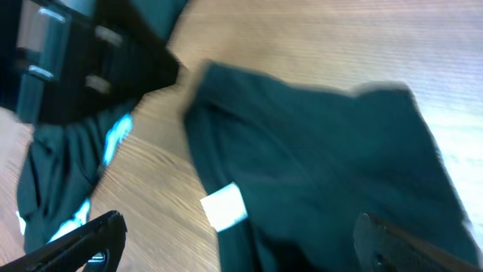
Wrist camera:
Looking down the gripper's axis, the fingertips are behind the white label at pixel (223,205) by 0.15 m.
To center on the white label at pixel (223,205), the arm must translate left.
Measured at the fingertips, my distance to the black garment at pixel (326,156) is 0.17 m.
